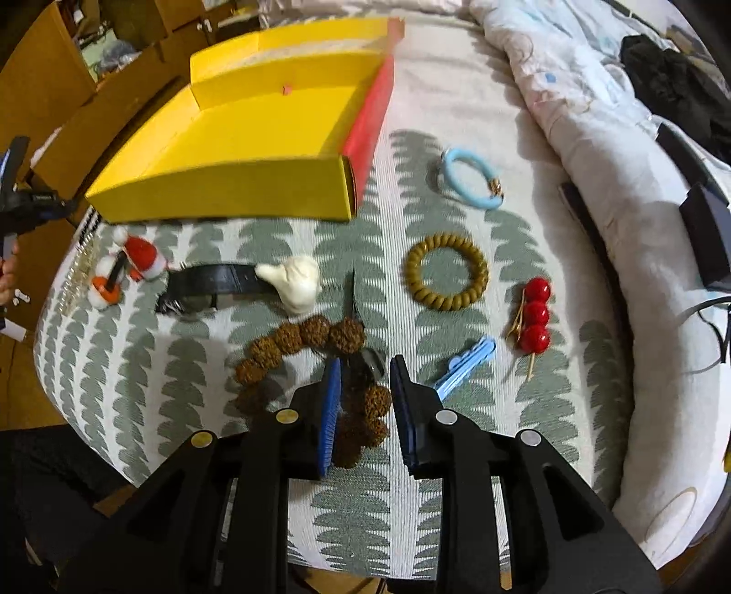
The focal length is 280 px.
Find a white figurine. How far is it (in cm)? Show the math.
Position in the image: (294, 280)
Edges: (284, 259), (299, 316)
Span in the image = sqrt((299 - 284)^2 + (316 - 259)^2) = 59 px
Real span ≈ 3.5 cm
Depth = focal length * real span / span in the image = 280 * 3.5 / 59 = 16.6 cm
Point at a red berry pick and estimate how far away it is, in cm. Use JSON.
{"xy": [536, 315], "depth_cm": 15.4}
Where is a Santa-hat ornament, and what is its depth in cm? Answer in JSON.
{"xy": [137, 261], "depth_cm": 18.8}
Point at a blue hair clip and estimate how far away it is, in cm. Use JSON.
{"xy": [466, 365], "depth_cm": 15.0}
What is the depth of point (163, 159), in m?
0.289
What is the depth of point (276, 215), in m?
0.204
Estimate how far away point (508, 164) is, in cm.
23.3
